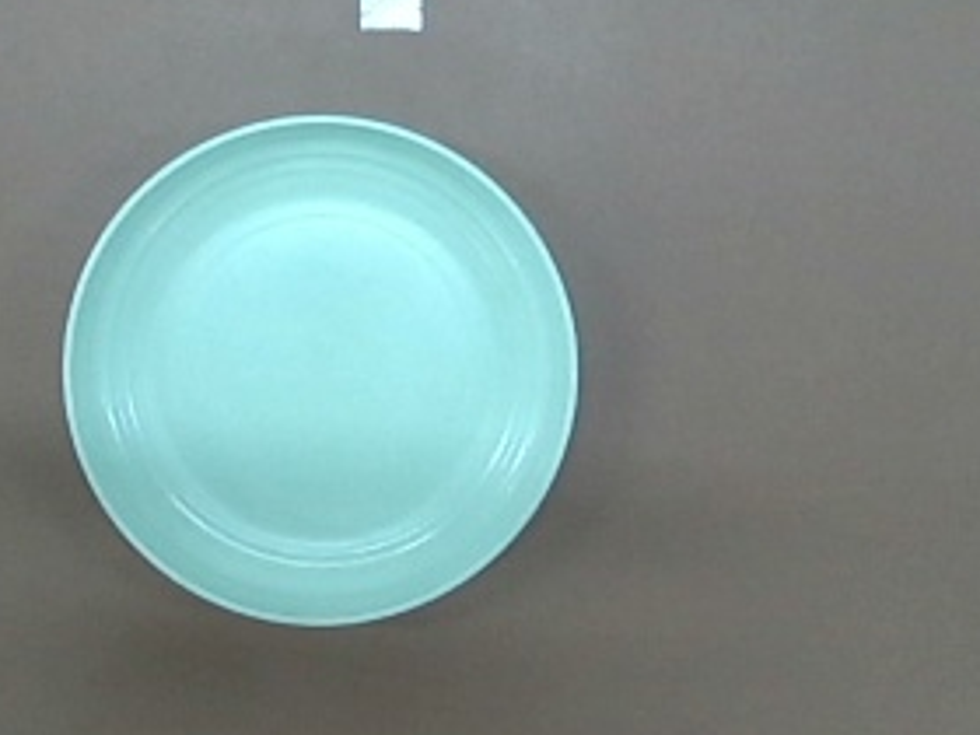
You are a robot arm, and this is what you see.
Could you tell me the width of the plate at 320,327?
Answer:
~19.8 centimeters
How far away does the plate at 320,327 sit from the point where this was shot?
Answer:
~54.2 centimeters
